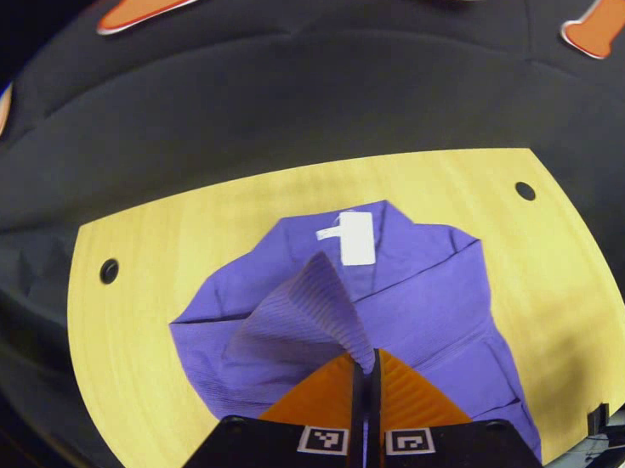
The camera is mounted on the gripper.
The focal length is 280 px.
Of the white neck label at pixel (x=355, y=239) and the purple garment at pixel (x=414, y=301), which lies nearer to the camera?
The purple garment.
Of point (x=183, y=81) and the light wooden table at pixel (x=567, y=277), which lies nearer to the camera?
Point (x=183, y=81).
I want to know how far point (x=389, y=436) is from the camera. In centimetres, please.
5.7 cm.
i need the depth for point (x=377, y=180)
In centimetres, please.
49.8 cm.
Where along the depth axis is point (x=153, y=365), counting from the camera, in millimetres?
341 mm.
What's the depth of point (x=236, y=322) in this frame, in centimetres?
36.6 cm.
